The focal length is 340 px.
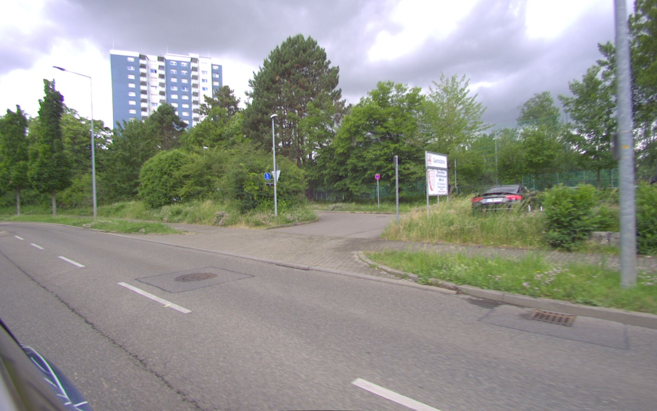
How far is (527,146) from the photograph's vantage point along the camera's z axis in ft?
78.0

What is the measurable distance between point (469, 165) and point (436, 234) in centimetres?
1617

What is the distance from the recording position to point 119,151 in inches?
1480

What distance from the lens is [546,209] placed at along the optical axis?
32.6 feet

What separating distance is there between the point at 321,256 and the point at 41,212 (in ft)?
161

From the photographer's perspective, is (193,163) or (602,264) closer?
(602,264)

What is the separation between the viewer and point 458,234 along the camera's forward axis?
427 inches

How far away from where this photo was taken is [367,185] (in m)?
31.8

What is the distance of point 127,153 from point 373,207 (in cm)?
2771

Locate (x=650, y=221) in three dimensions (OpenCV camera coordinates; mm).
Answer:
(7401, 380, 7719)

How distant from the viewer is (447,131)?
86.5 feet

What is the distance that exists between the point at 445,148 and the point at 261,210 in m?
15.4

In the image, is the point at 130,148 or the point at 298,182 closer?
the point at 298,182

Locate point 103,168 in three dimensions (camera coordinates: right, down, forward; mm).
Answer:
(-29745, -4700, 46277)

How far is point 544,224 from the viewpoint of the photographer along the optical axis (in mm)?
9682

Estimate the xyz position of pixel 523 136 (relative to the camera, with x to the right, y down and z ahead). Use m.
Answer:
(14.52, -4.81, 24.80)

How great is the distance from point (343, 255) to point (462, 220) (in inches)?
176

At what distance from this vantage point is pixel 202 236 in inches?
624

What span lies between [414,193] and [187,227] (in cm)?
1795

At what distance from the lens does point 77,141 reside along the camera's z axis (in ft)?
144

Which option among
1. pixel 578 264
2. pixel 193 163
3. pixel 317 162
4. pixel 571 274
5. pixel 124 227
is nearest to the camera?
pixel 571 274

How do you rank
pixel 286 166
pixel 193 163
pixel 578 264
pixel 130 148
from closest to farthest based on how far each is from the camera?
pixel 578 264, pixel 286 166, pixel 193 163, pixel 130 148
